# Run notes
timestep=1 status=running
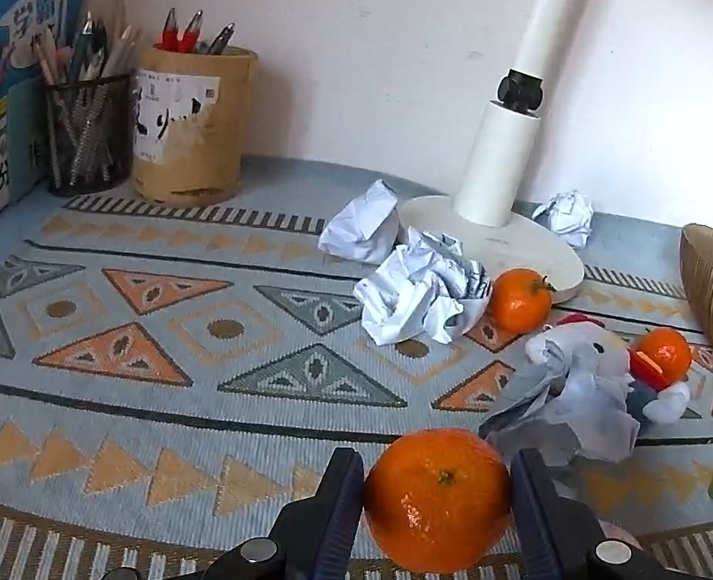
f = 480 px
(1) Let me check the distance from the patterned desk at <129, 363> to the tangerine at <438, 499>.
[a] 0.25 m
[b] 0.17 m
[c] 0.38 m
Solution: b
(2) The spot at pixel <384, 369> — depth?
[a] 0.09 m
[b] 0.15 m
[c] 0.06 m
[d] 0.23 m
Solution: d
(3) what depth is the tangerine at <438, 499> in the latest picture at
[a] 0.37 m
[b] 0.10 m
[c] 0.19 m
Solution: b
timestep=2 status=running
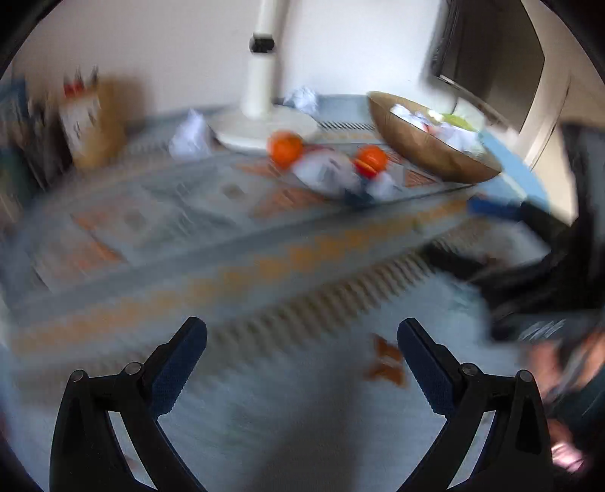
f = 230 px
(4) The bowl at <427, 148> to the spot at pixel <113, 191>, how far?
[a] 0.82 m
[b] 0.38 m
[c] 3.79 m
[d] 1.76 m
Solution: b
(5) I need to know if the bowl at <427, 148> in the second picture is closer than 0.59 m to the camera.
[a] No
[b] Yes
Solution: b
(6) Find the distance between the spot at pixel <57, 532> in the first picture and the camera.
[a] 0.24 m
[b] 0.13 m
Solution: b
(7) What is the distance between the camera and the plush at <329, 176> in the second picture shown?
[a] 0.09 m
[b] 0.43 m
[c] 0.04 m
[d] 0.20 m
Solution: d
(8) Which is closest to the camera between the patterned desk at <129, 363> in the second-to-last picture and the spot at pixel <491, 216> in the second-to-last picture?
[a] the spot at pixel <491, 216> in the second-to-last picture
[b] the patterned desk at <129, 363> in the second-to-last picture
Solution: b
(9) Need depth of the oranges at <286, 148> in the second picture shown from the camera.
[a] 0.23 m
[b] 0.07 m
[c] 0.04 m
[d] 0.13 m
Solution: a
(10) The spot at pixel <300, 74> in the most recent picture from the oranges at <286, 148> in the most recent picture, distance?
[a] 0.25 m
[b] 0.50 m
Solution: a
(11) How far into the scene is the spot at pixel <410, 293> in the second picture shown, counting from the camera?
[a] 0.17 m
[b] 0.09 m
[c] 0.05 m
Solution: a
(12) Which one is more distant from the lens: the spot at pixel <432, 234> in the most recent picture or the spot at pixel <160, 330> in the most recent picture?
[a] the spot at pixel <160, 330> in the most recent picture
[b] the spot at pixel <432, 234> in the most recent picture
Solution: b
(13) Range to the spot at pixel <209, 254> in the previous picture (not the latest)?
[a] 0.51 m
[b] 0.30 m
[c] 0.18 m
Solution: b
